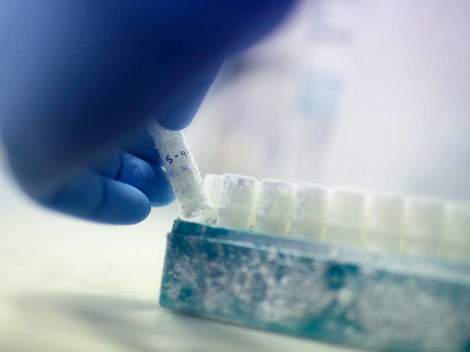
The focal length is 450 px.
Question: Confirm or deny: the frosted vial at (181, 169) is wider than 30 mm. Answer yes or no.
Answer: no

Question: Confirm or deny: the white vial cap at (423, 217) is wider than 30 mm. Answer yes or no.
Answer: no

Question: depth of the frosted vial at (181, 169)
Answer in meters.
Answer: Close to 0.169 m.

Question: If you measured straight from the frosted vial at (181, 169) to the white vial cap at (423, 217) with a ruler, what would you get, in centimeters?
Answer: About 8.6 cm apart.

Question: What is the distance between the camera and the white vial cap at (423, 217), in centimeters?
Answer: I'd say 13.6 cm.

